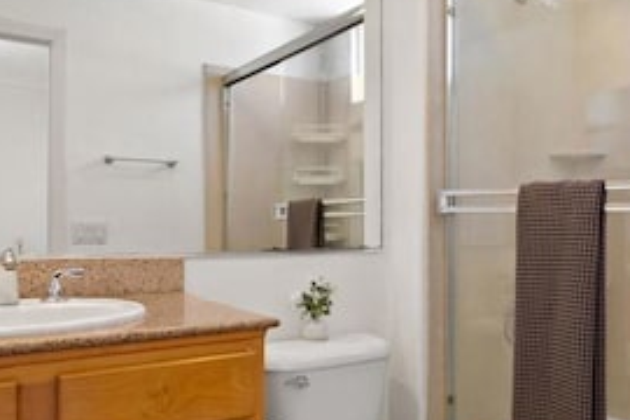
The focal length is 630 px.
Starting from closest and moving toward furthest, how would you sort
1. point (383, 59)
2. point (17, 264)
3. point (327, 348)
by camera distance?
point (17, 264) → point (327, 348) → point (383, 59)

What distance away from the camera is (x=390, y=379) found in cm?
213

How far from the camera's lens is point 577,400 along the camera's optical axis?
1632 millimetres

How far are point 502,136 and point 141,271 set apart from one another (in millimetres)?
1212

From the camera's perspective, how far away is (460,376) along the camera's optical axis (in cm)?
208

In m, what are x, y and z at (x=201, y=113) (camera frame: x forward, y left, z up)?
(1.90, 0.33, 0.28)

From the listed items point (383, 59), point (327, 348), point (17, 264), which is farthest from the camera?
point (383, 59)

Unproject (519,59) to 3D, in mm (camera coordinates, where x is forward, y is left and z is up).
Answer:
(2098, -698, 508)

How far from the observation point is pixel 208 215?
6.16 feet

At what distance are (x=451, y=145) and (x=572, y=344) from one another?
0.79 meters

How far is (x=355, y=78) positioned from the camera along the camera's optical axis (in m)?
2.21

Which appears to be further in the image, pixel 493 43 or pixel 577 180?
pixel 493 43

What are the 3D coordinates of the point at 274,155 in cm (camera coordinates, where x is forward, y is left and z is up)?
(204, 12, 17)

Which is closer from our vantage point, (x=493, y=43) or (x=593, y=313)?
(x=593, y=313)

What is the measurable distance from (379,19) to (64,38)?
1.04 meters

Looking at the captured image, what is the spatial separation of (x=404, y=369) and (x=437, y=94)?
944mm

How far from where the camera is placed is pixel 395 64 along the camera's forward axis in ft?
7.17

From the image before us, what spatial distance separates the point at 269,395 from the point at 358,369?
27cm

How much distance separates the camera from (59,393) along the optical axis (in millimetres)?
1085

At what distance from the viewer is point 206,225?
1.87 m

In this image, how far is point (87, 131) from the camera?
174 centimetres

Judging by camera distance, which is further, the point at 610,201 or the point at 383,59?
the point at 383,59

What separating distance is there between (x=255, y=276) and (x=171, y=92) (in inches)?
23.2
